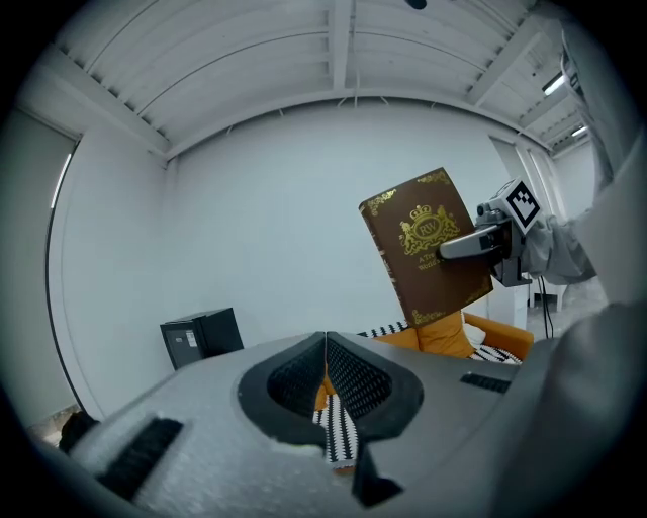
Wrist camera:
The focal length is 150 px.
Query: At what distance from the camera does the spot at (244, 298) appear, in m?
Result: Roughly 1.07 m.
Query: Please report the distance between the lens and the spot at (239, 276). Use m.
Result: Roughly 1.08 m.
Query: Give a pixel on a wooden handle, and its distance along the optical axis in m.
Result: I don't see the wooden handle anywhere in the frame.
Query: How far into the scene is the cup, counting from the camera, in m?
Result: I can't see the cup here.
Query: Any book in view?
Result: Yep.
